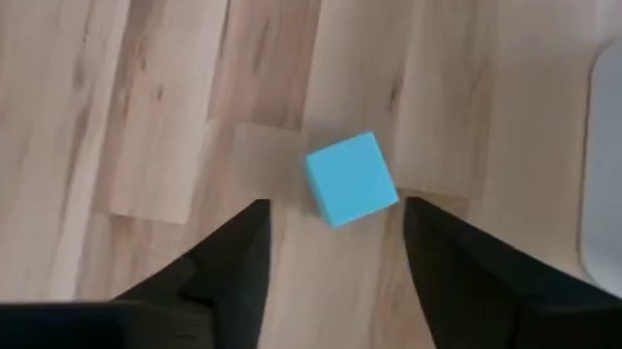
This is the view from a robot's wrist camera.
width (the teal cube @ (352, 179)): 3.2 centimeters
